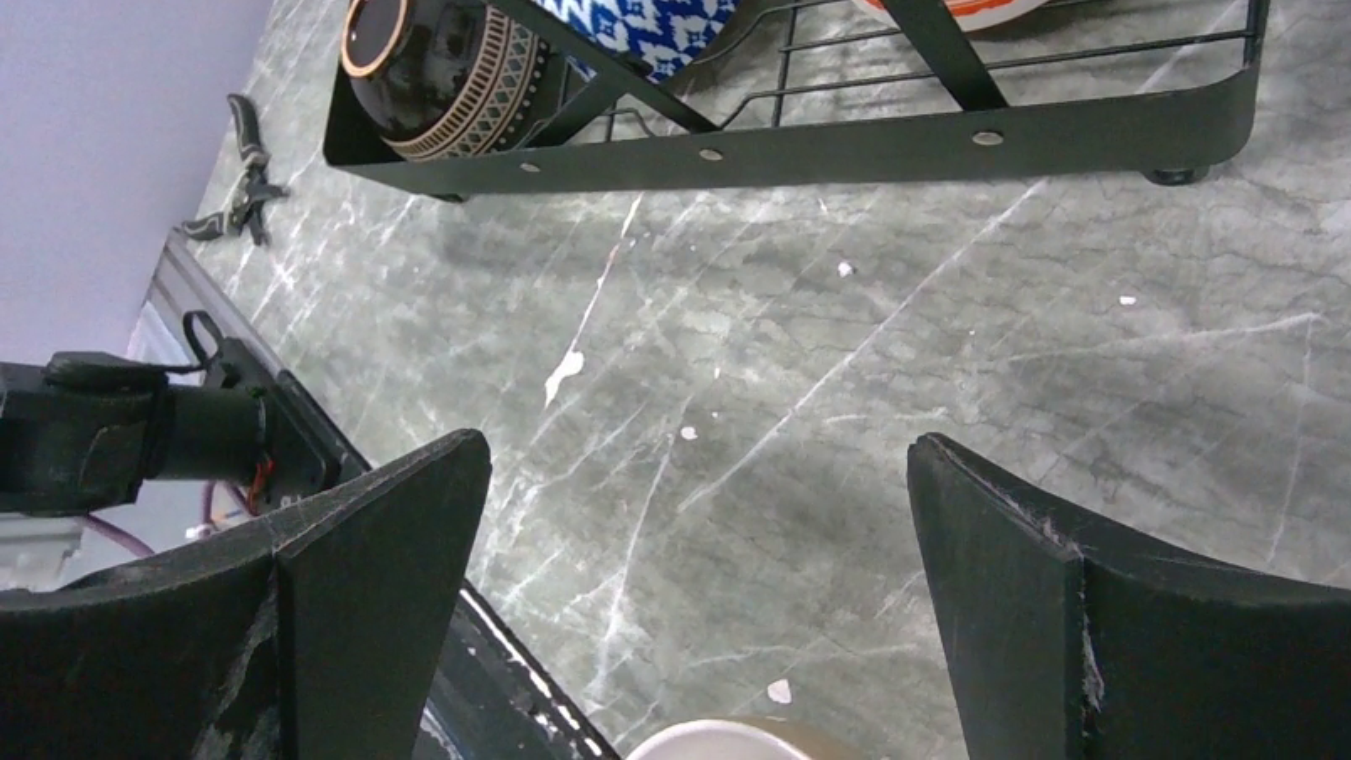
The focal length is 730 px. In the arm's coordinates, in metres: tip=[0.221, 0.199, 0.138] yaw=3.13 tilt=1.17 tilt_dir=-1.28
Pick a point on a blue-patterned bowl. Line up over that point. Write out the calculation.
Blue-patterned bowl: pixel (646, 2)
Where the gripper would land: (924, 470)
Gap right in the picture ≈ -0.077 m
Gap up in the picture ≈ 0.179 m
Picture right, in the arm's axes = (cos(yaw), sin(yaw)) = (cos(3.13), sin(3.13)) = (-1.000, 0.012)
Picture up, in the arm's axes = (-sin(yaw), cos(yaw)) = (-0.012, -1.000)
Move = gap right × picture right + gap up × picture up = -0.077 × (-1.000, 0.012) + 0.179 × (-0.012, -1.000) = (0.075, -0.180) m
New position = tip + move = (0.221, 0.199) + (0.075, -0.180) = (0.296, 0.019) m
Length of the move = √(0.075² + (-0.180)²) = 0.195 m
Already lined up (within 0.02 m)? 0.195 ≥ 0.02, so no
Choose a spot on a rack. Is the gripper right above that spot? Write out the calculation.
Rack: pixel (620, 145)
Where the gripper would land: (924, 470)
Gap right in the picture ≈ -0.079 m
Gap up in the picture ≈ 0.115 m
Picture right, in the arm's axes = (cos(yaw), sin(yaw)) = (cos(3.13), sin(3.13)) = (-1.000, 0.012)
Picture up, in the arm's axes = (-sin(yaw), cos(yaw)) = (-0.012, -1.000)
Move = gap right × picture right + gap up × picture up = -0.079 × (-1.000, 0.012) + 0.115 × (-0.012, -1.000) = (0.078, -0.116) m
New position = tip + move = (0.221, 0.199) + (0.078, -0.116) = (0.299, 0.083) m
Length of the move = √(0.078² + (-0.116)²) = 0.140 m
Lined up (within 0.02 m)? 0.140 ≥ 0.02, so no
